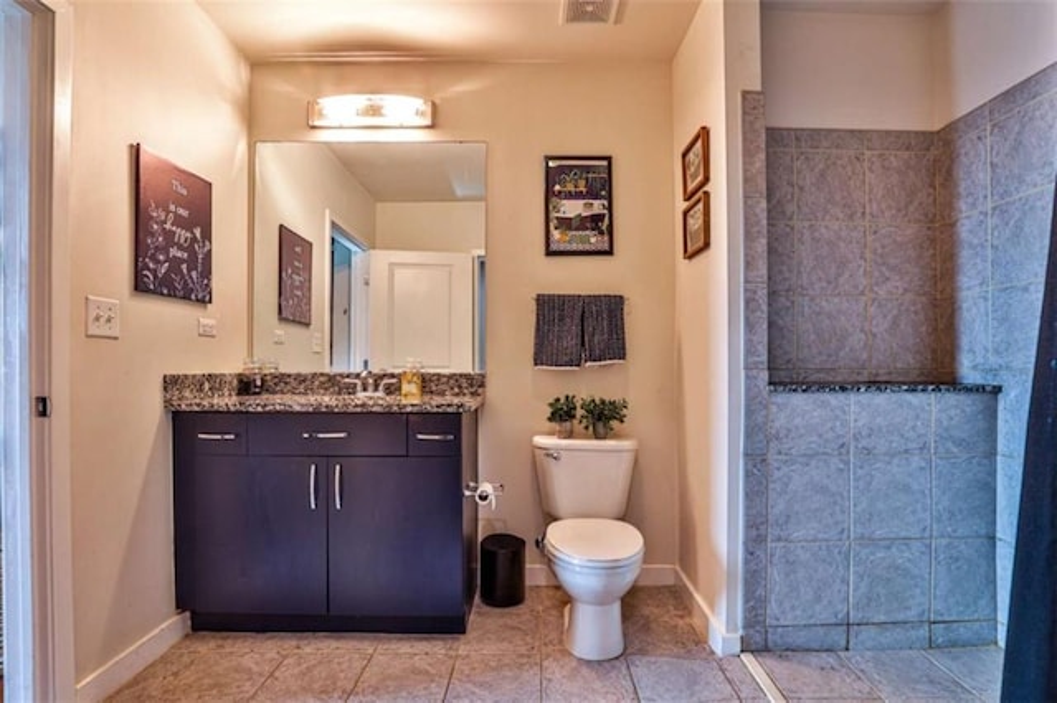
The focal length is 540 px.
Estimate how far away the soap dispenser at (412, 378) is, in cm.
232.8
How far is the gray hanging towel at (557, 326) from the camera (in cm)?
240.2
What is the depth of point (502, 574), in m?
2.207
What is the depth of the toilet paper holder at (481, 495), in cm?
213.9
